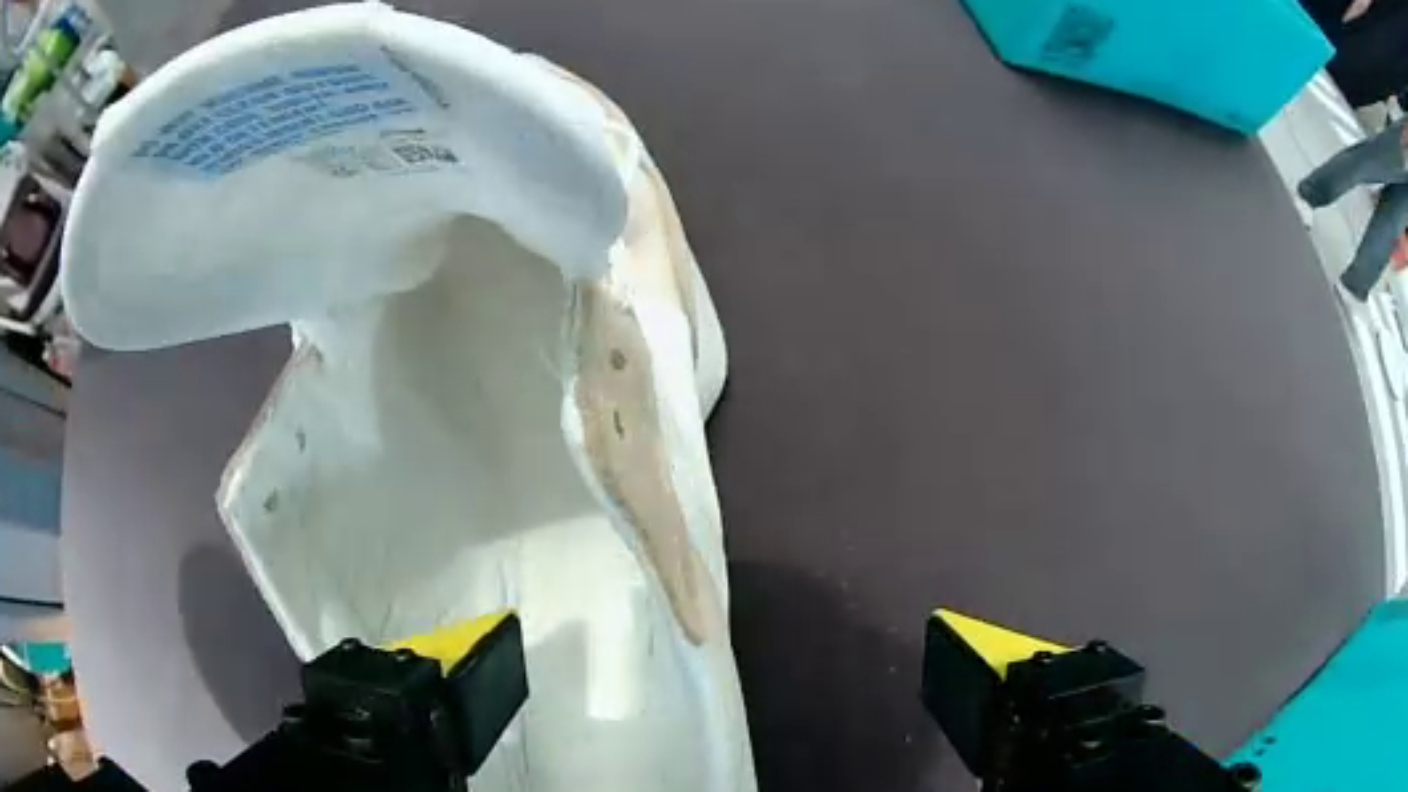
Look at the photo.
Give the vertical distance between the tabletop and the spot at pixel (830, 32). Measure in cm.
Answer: 0.0 cm
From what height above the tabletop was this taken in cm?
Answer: 18.9 cm
